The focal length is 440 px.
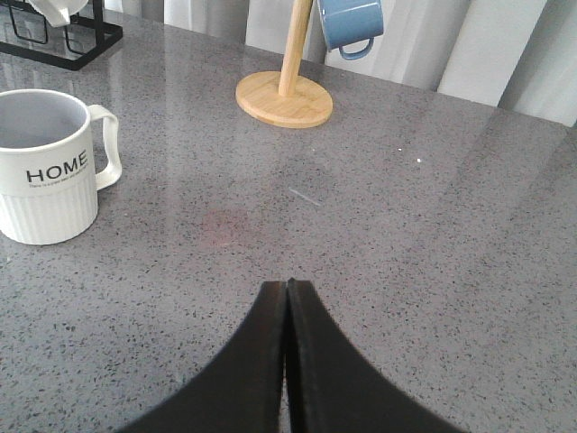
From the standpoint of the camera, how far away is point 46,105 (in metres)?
0.353

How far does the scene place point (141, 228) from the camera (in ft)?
1.270

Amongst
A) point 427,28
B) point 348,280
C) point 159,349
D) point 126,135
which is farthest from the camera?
point 427,28

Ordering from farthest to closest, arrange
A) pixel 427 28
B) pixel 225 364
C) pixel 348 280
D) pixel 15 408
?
pixel 427 28 → pixel 348 280 → pixel 15 408 → pixel 225 364

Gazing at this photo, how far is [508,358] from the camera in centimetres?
35.4

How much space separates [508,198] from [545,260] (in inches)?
3.74

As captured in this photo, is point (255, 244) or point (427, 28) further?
point (427, 28)

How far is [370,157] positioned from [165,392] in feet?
1.158

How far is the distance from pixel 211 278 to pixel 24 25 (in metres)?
0.494

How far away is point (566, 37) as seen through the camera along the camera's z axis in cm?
62.3

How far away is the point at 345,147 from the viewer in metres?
0.539

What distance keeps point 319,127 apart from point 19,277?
366 millimetres

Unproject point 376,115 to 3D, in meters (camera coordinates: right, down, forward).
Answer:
(0.125, -0.125, 0.613)

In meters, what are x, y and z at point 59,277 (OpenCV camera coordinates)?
(-0.170, 0.054, 0.337)

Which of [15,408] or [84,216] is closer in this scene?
[15,408]

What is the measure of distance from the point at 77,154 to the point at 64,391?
0.160m

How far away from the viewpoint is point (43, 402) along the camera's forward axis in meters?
0.271

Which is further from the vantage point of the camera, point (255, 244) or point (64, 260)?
point (255, 244)

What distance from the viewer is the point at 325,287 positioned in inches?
14.77

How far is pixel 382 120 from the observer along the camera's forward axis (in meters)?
0.603

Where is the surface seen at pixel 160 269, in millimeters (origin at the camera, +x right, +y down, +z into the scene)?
(-100, 51, 359)

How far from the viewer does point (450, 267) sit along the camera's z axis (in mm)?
419

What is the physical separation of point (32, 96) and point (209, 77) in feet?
0.962
